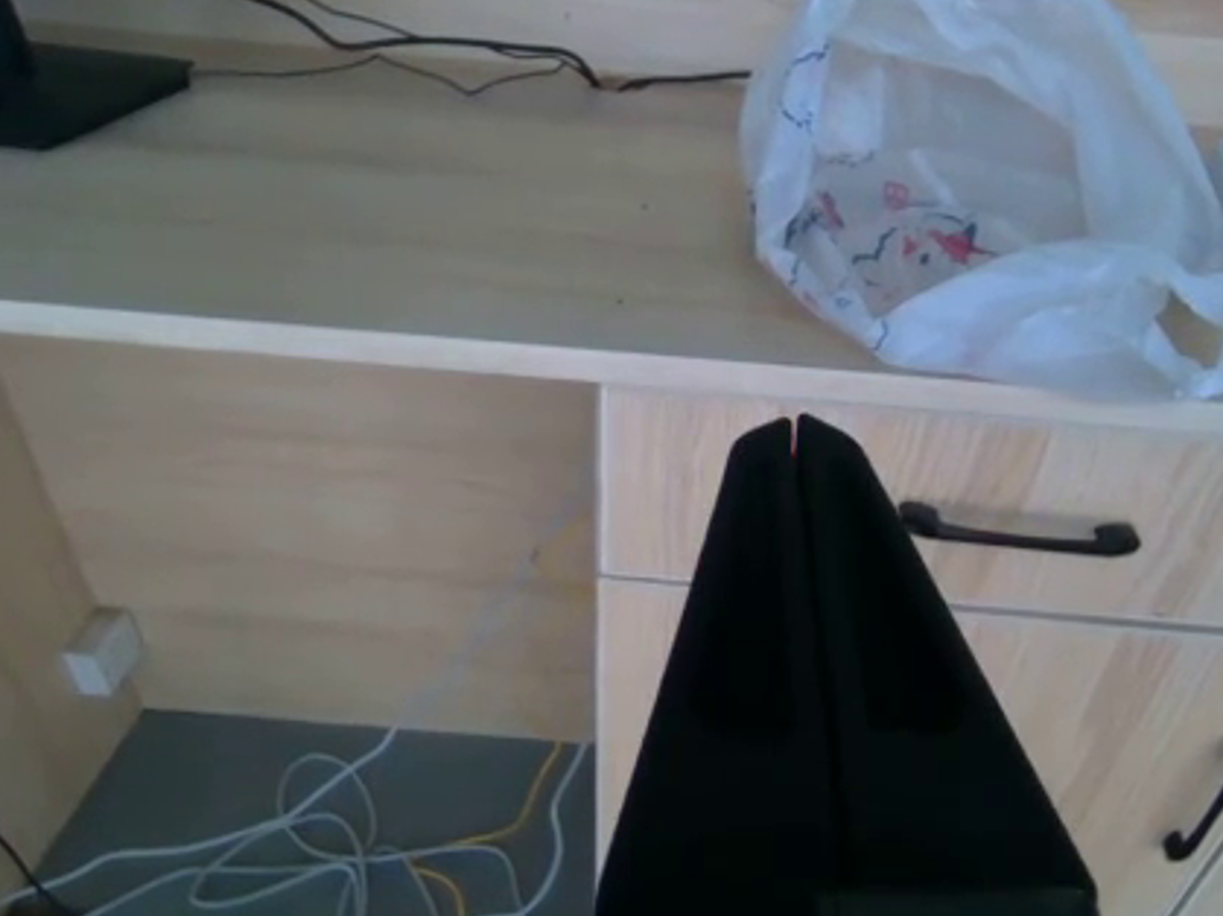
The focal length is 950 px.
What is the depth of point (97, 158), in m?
0.585
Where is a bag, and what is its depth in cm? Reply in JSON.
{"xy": [990, 220], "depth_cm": 61.0}
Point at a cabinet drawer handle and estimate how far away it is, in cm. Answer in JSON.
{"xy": [1183, 844], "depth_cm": 67.1}
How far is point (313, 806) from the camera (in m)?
1.323
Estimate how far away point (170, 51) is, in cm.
80.0
